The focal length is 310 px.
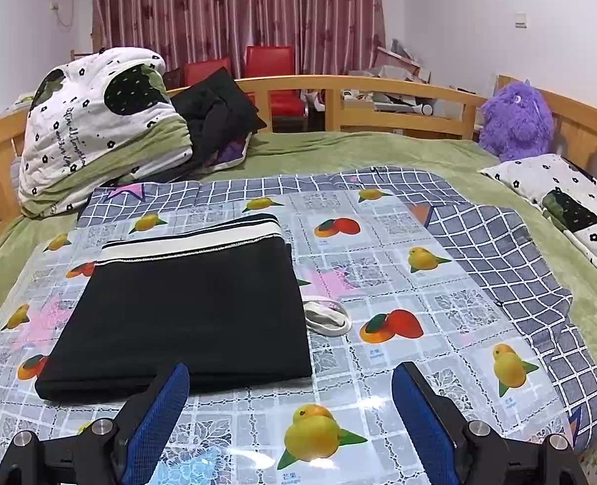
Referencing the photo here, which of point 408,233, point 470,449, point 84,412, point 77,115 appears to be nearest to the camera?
point 470,449

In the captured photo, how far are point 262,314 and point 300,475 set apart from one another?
0.576 feet

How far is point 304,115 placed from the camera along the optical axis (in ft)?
6.025

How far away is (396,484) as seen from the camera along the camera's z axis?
0.637 ft

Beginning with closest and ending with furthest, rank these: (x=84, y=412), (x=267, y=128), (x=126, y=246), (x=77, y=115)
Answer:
(x=84, y=412)
(x=126, y=246)
(x=77, y=115)
(x=267, y=128)

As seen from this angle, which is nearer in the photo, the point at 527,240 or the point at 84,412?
the point at 84,412

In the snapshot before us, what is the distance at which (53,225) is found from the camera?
683mm

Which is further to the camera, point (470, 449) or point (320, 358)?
point (320, 358)

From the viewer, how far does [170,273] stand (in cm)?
39.2

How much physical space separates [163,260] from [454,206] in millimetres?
550

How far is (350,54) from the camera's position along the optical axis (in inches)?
86.39

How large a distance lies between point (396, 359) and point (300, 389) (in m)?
0.115

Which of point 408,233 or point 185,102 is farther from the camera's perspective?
point 185,102

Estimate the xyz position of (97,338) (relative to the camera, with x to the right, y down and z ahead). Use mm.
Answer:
(-247, 109, 302)

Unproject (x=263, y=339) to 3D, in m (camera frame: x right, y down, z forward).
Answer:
(-0.036, 0.101, 0.307)

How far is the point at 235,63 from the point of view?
2.066m

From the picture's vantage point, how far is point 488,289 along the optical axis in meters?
0.414

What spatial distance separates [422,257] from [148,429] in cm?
48.9

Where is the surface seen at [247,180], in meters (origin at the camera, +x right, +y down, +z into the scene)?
(-0.128, -0.160, 0.771)

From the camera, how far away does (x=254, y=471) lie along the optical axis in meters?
0.212

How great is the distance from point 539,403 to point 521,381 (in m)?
0.038

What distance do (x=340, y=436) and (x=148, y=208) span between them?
662mm

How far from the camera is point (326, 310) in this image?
0.369m
